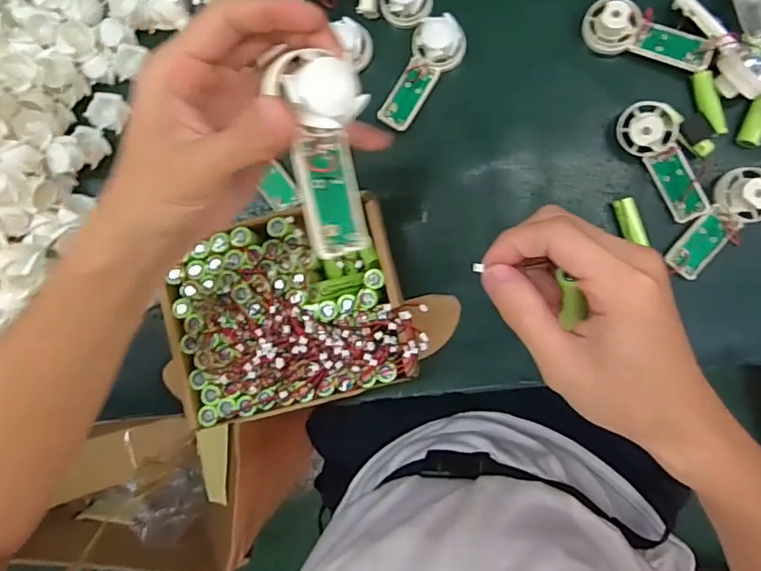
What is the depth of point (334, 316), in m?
0.367
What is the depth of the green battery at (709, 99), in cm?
40.4
